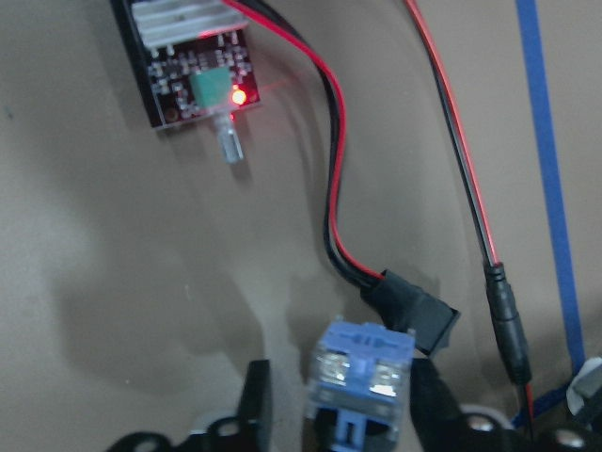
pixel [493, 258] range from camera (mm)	183
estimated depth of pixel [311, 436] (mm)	174
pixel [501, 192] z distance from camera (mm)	182
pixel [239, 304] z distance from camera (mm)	154
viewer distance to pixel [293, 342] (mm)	164
